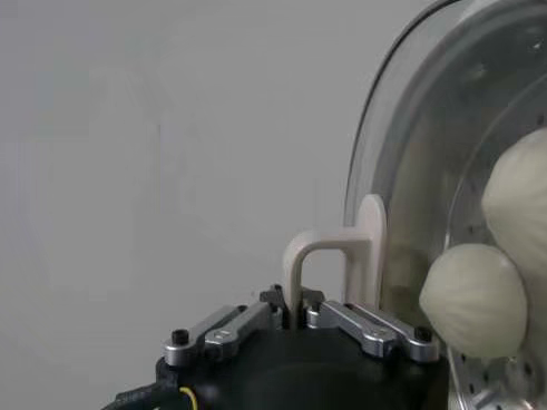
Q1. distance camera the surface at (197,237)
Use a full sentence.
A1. From the viewpoint of this photo, the surface at (197,237) is 19.7 inches away.

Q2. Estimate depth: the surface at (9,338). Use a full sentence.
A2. The estimated depth of the surface at (9,338) from the camera is 19.3 inches.

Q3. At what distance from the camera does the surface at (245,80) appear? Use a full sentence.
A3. The range from the camera to the surface at (245,80) is 19.5 inches.

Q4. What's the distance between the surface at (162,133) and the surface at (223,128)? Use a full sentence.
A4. Measured in 3D, the distance from the surface at (162,133) to the surface at (223,128) is 3.2 inches.

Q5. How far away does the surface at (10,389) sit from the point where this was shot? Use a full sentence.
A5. The camera's distance to the surface at (10,389) comes out to 19.4 inches.

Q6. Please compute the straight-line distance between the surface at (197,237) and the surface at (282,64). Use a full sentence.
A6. The direct distance between the surface at (197,237) and the surface at (282,64) works out to 10.3 inches.

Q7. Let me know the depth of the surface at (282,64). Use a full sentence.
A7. In camera coordinates, the surface at (282,64) has a depth of 19.5 inches.

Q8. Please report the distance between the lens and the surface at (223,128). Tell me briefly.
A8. The depth at the surface at (223,128) is 19.5 inches.

